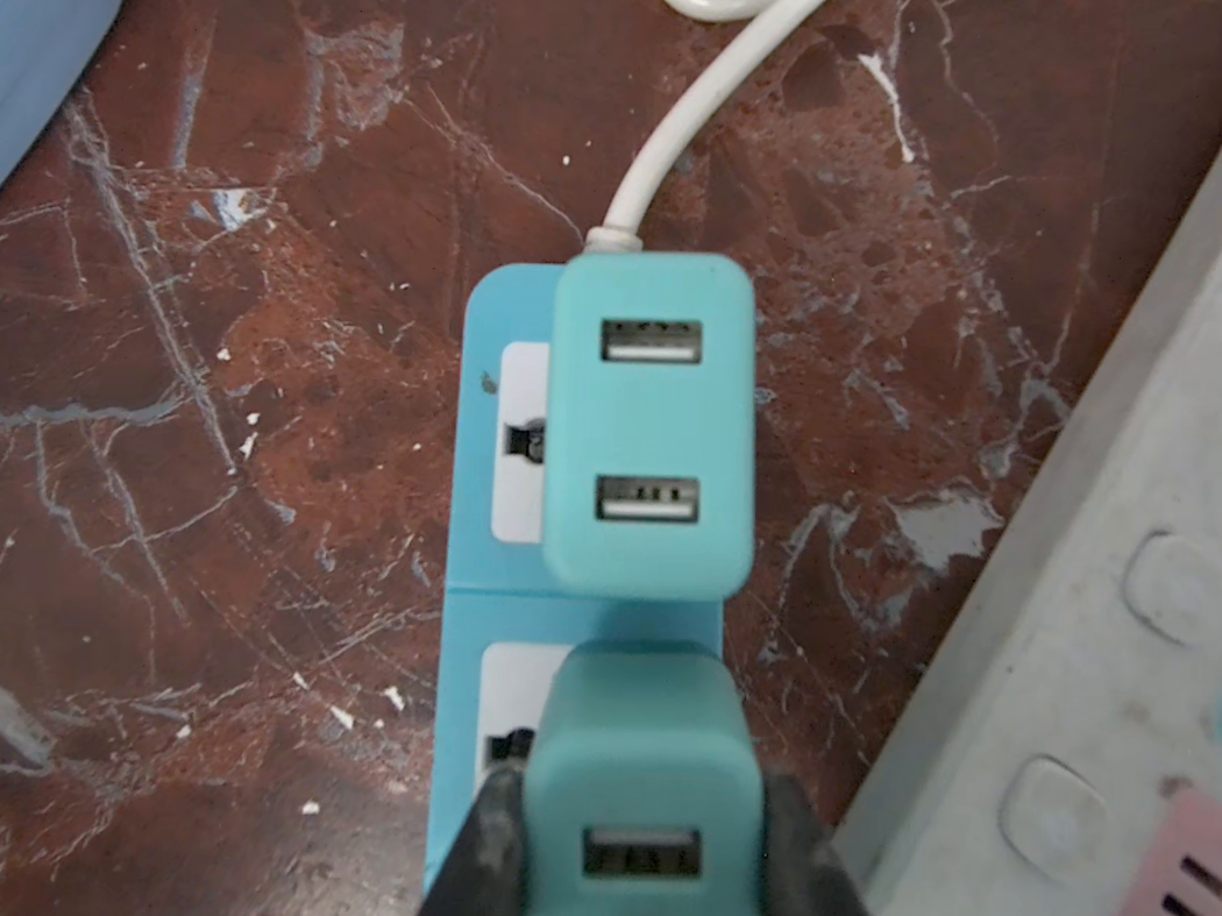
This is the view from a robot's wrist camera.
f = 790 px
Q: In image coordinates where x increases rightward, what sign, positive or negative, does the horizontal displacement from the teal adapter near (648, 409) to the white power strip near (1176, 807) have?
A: Positive
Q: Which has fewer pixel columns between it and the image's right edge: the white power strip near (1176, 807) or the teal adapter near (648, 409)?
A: The white power strip
